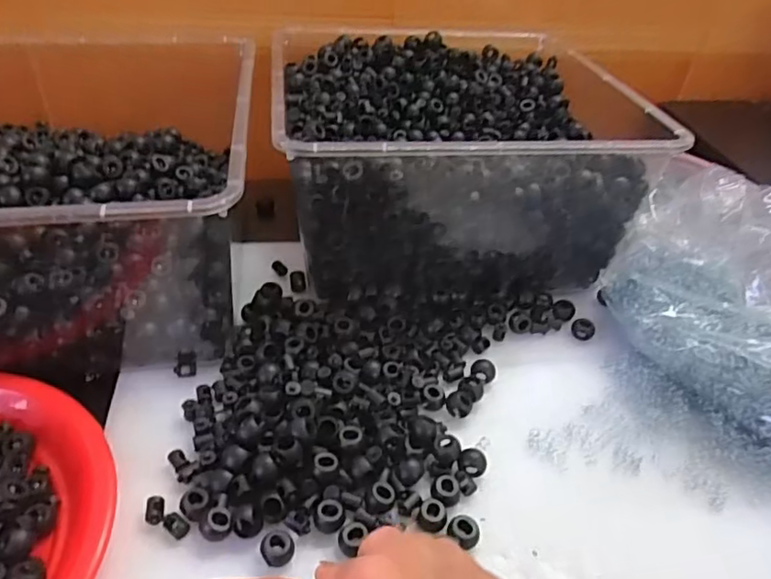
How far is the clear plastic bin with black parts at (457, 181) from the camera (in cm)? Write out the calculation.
Endpoints: (270, 136), (694, 136)
True size ≈ 38.1 cm
Apparent size = 694 - 270 = 424 px
Focal length ≈ 600 px
Depth = focal length * true size / apparent size = 600 * 38.1 / 424 = 53.9 cm
